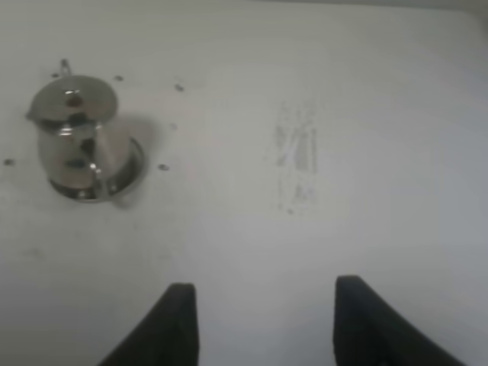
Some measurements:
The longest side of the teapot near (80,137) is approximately 11.8 cm.
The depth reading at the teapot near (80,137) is 38.9 cm.
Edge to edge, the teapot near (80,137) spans 8.2 cm.
